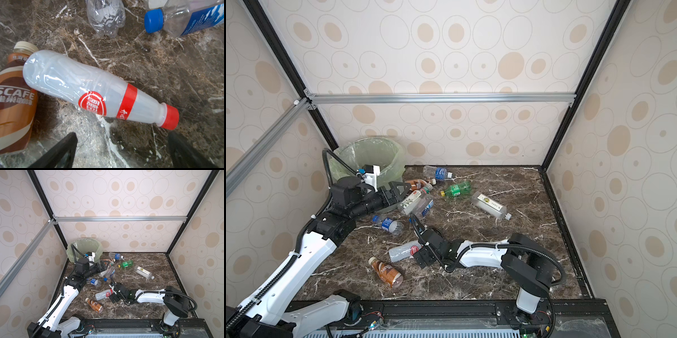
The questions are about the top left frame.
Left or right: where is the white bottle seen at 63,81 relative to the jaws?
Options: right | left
left
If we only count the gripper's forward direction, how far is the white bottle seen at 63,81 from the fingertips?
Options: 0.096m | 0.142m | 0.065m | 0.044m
0.044m
